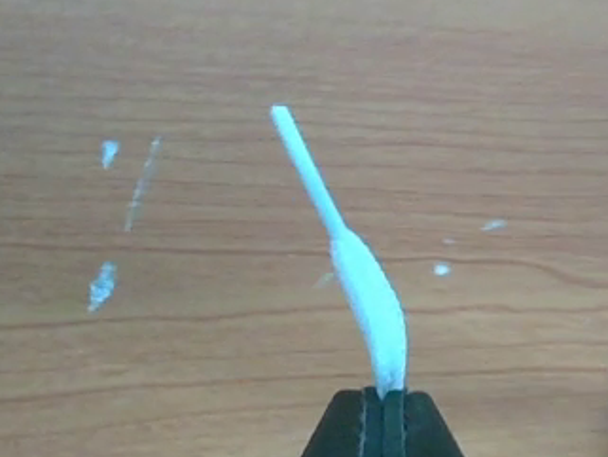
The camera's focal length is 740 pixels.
Looking through the camera, the spot at pixel (135, 385) is about 208 mm away.
The distance from the camera to the spot at pixel (464, 302) is 233 mm.
The camera sees the spot at pixel (190, 237) at a depth of 221 mm.
Taking depth into account, the spot at pixel (464, 302) and the spot at pixel (131, 365) are 101 mm apart.
The depth of the spot at pixel (131, 365) is 209 mm.
In this image, the depth of the spot at pixel (252, 19) is roughly 243 mm.
